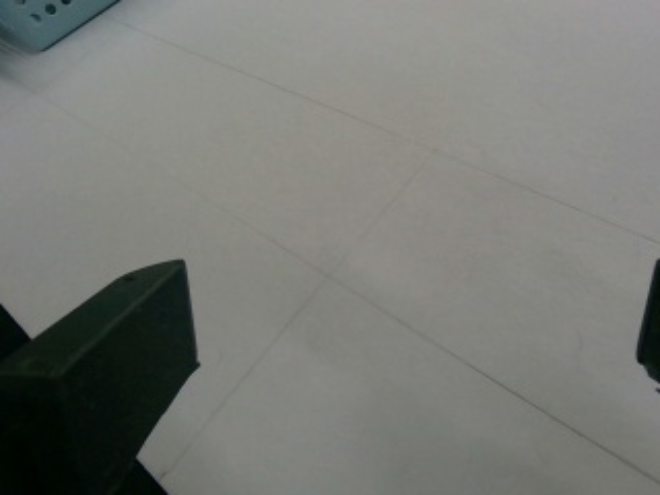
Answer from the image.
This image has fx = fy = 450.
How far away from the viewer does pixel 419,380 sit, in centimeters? around 17.8 cm
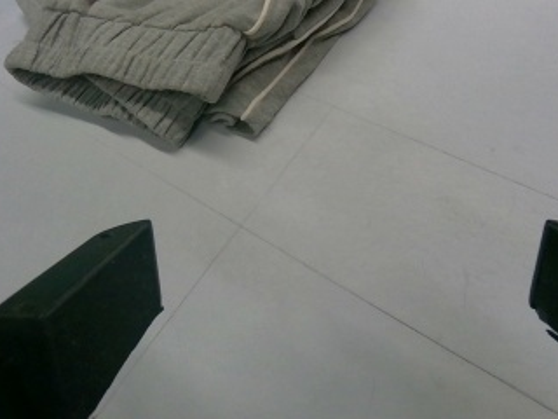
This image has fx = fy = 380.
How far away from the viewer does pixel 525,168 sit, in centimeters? around 18.7 cm
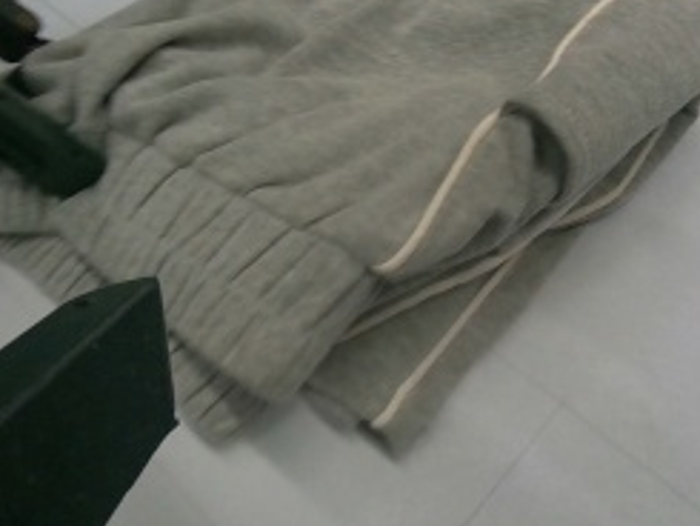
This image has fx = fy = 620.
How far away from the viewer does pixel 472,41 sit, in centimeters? around 22.0 cm
